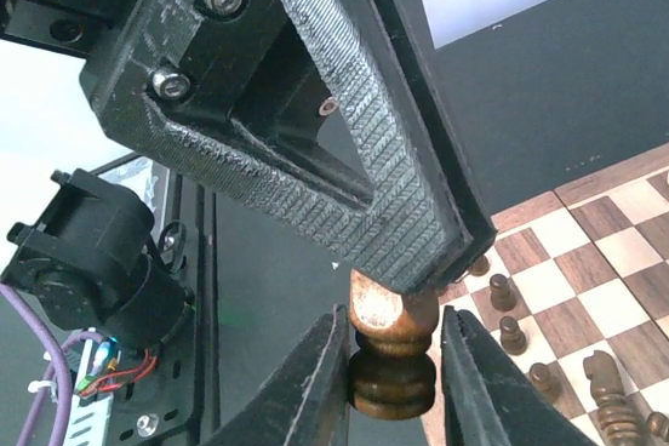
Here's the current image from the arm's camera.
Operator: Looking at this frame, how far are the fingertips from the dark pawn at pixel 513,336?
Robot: approx 7.7 in
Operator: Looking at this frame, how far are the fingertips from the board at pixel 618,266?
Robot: approx 9.8 in
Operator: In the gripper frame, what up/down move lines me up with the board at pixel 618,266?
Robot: 4.4 in down
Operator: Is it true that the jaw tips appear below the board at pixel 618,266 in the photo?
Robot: yes
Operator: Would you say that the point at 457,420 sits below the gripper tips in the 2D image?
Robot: yes
